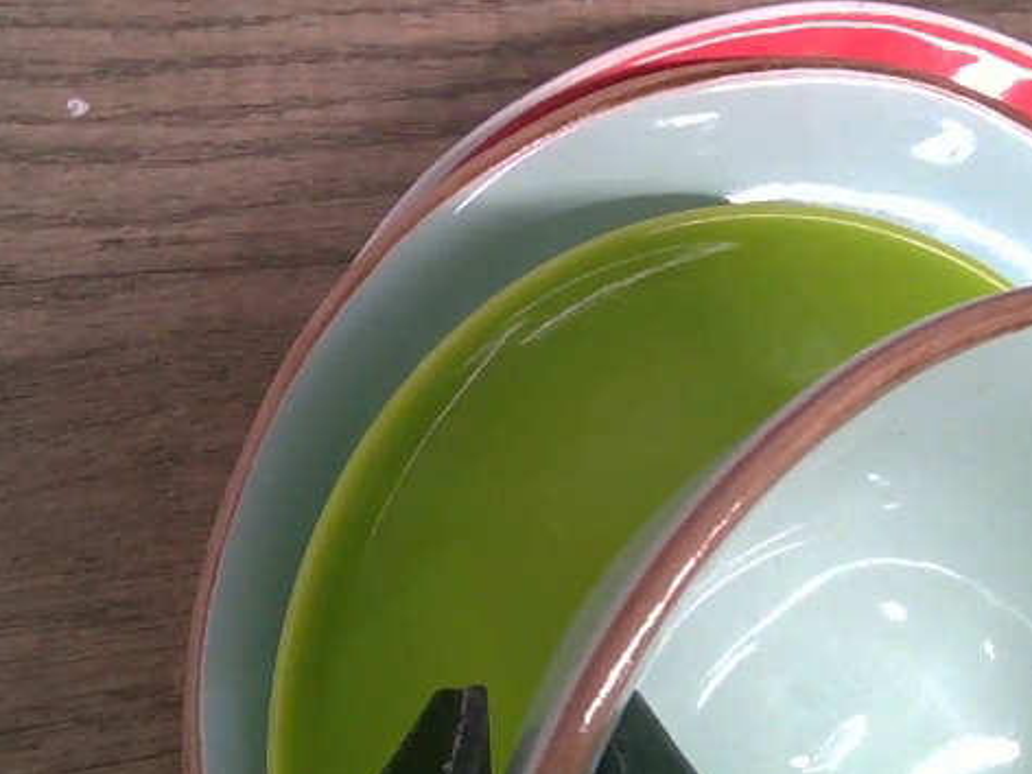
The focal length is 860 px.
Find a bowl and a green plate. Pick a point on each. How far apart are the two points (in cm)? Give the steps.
Bowl: pixel (923, 635), depth ≈ 12.7 cm
Green plate: pixel (573, 405), depth ≈ 12.1 cm
Gap across the image ≈ 6.2 cm
Depth gap = 12.7 - 12.1 = 0.6 cm
Total distance = √(gap across the image² + depth gap²) = √(6.2² + 0.6²) = 6.2 cm
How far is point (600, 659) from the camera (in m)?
0.074
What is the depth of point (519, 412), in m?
0.119
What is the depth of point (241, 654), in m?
0.110
